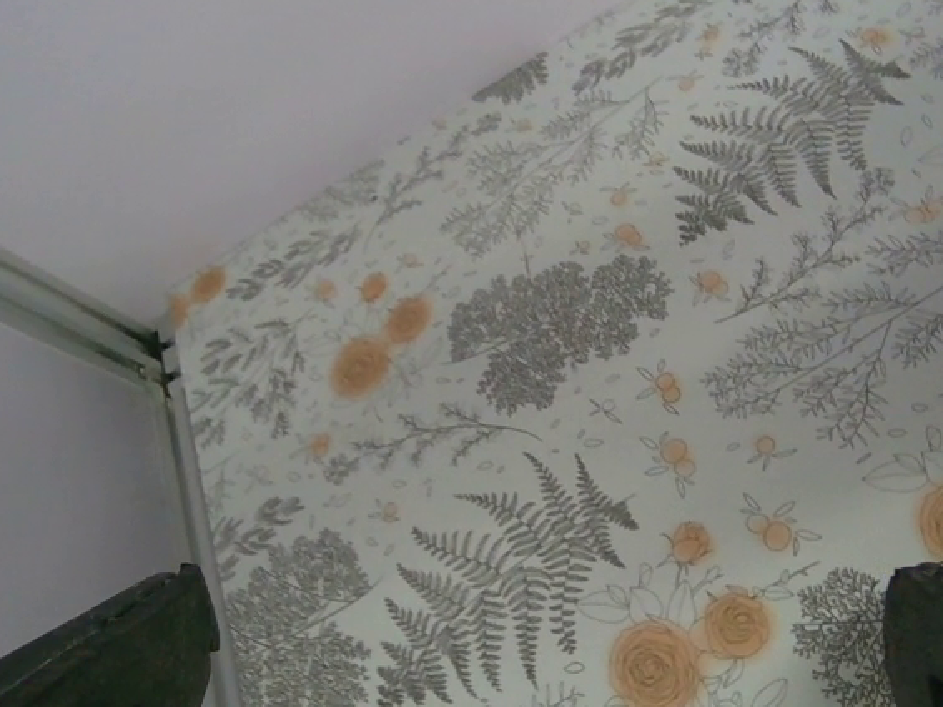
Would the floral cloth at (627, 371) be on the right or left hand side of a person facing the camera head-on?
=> left
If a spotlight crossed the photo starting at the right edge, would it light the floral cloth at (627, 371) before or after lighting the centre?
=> before
